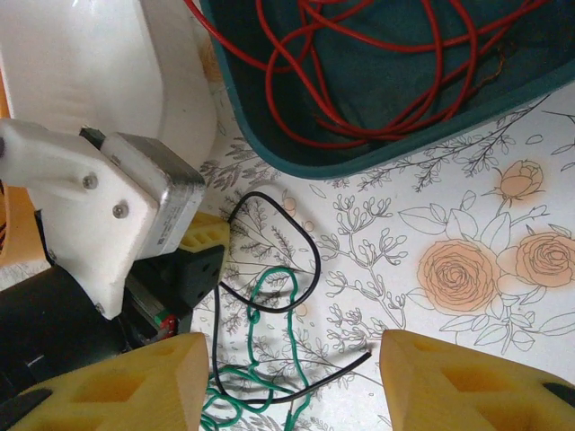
1. How far does the teal bin seen at (296, 153) lie from the point of view of this shot?
About 17.7 centimetres from the camera.
2. farther from camera: point (36, 337) than point (401, 392)?
Yes
3. Let me know the depth of point (537, 237).
The camera is 16.6 centimetres from point (537, 237).
4. Which has the larger distance to the camera, point (69, 181) or point (382, 176)?
Point (382, 176) is the farther one.
5. Judging from the image, how far is the teal bin seen at (296, 153) from point (36, 337)?
Roughly 13.9 centimetres in a straight line.
6. Tell me the distance from the viewpoint to point (454, 160).
Roughly 18.3 centimetres from the viewpoint.
7. If I'm looking through this camera, how far away is point (482, 209)?
Point (482, 209) sits about 17.7 centimetres away.
